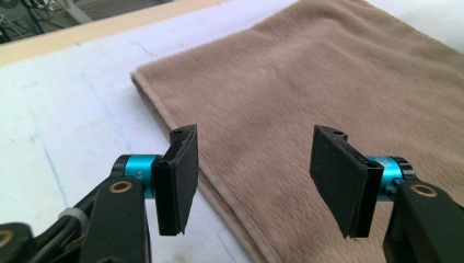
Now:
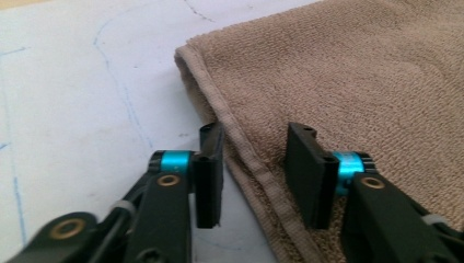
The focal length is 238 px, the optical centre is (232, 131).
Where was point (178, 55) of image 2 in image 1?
[132, 76]
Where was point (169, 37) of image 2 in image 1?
[129, 68]
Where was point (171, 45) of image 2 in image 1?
[130, 72]
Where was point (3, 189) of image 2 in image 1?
[39, 154]
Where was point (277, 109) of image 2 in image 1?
[189, 100]
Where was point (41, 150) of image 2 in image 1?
[57, 135]
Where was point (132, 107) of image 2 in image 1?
[108, 109]
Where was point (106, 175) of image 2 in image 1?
[95, 143]
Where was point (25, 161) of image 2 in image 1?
[49, 140]
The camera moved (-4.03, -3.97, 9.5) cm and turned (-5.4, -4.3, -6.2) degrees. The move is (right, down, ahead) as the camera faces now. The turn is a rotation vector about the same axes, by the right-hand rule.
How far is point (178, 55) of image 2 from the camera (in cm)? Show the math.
Same point in image 1: (132, 76)
Lens distortion: small
Corrected for the turn = (132, 76) rotated by (5.4, 4.3, 6.2) degrees = (158, 44)
Shift in x = 158 - 178 = -20 px
Pixels from centre = 158 - 232 = -74 px
Depth = (focal length * move right - pixels from centre * move ahead) / shift = (238 * (-4.03) - (-74) * 9.5) / (-20) = (-959.14 - (-703)) / (-20) = -256.14 / (-20) = 12.8 cm
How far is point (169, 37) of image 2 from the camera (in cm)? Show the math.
Same point in image 1: (129, 68)
Lens distortion: small
Corrected for the turn = (129, 68) rotated by (5.4, 4.3, 6.2) degrees = (155, 36)
Shift in x = 155 - 169 = -14 px
Pixels from centre = 155 - 232 = -77 px
Depth = (focal length * move right - pixels from centre * move ahead) / shift = (238 * (-4.03) - (-77) * 9.5) / (-14) = (-959.14 - (-731.5)) / (-14) = -227.64 / (-14) = 16.3 cm
